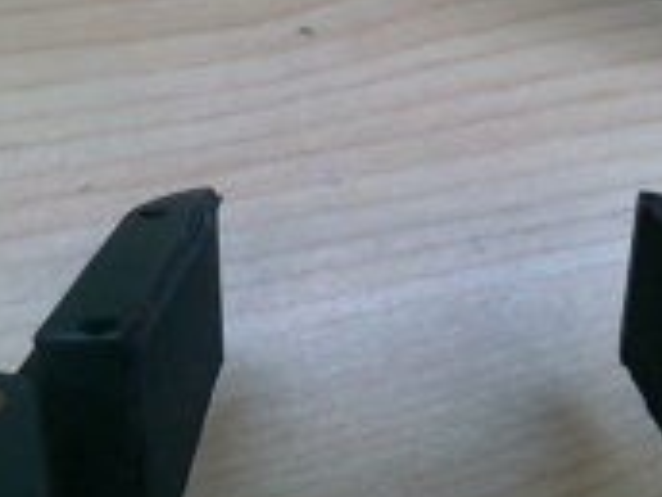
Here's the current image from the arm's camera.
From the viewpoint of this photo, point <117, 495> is 2.8 in away.
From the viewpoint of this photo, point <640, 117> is 5.4 in away.
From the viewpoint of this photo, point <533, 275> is 4.9 in away.
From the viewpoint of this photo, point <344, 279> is 4.9 in away.
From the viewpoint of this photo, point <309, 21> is 5.8 in away.
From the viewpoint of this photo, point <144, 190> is 5.1 in away.
